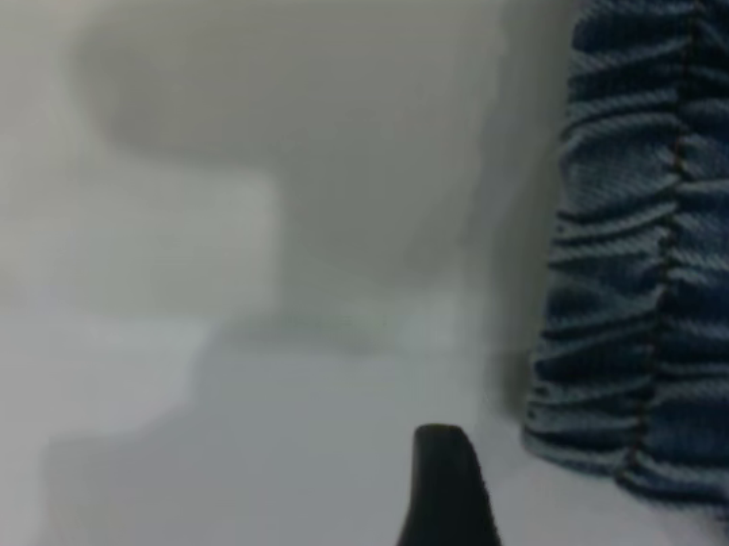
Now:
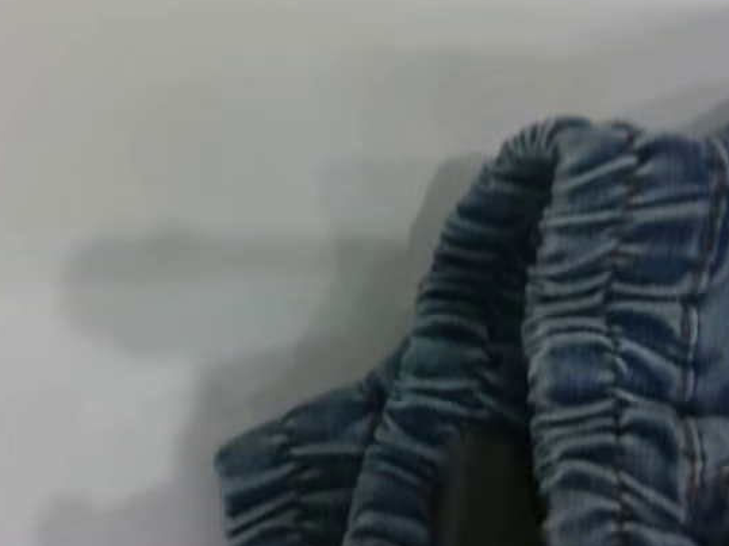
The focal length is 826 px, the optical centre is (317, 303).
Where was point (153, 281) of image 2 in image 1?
out of view
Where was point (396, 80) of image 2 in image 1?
out of view
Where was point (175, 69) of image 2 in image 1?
out of view
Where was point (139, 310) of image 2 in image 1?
out of view
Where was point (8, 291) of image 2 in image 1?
out of view
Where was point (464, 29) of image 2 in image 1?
out of view
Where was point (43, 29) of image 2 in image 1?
out of view
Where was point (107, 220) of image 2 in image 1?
out of view
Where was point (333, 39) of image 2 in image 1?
out of view
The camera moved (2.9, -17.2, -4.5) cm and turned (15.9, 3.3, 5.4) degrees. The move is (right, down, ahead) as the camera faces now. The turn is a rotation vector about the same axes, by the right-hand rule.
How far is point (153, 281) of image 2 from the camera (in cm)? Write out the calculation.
Same point in image 1: out of view, so can't triangulate
Depth by eye: about 20.4 cm
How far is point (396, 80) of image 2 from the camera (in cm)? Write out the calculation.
Same point in image 1: out of view, so can't triangulate
Depth by eye: about 21.8 cm
